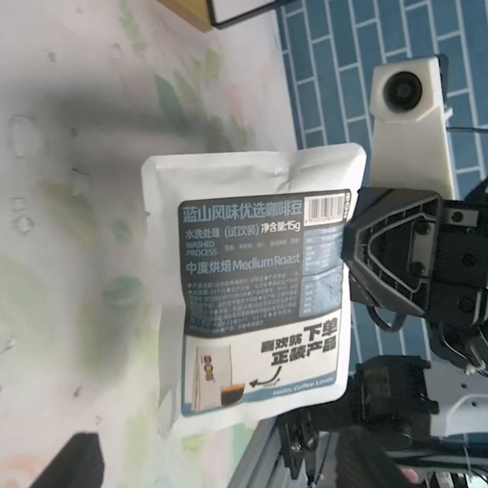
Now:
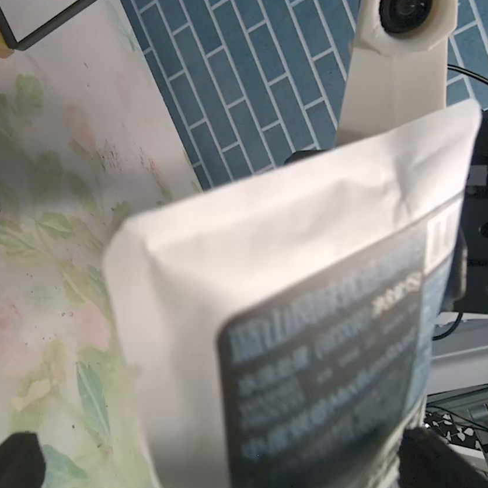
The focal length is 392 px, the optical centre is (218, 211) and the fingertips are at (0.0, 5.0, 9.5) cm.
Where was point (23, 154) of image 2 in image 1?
[204, 113]
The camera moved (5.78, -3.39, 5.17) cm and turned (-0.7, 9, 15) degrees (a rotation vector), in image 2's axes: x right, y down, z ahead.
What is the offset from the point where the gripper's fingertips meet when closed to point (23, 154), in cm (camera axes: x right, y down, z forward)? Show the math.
In image 1: (204, 113)
Lens distortion: small
Without the rotation = (204, 113) rotated by (0.7, -9, -15) degrees = (116, 121)
Disparity in x = 116 − 23 = 93 px
Pixels from centre = 116 − 218 = -102 px
Depth = (focal length × move right − pixels from centre × move ahead) ÷ disparity = (392 × 5.78 − (-102) × 5.17) ÷ 93 = (2265.76 − (-527.34)) ÷ 93 = 2793.1 ÷ 93 = 30.0 cm
Right of the camera ≈ -14.9 cm
Down from the camera ≈ -4.1 cm
From the fingertips = (right, down, depth) − fingertips = (-14.9, -4.1, 30.0) − (0.0, 5.0, 9.5) = (-14.9, -9.1, 20.5) cm
Would the fingertips close on that exact spot? no
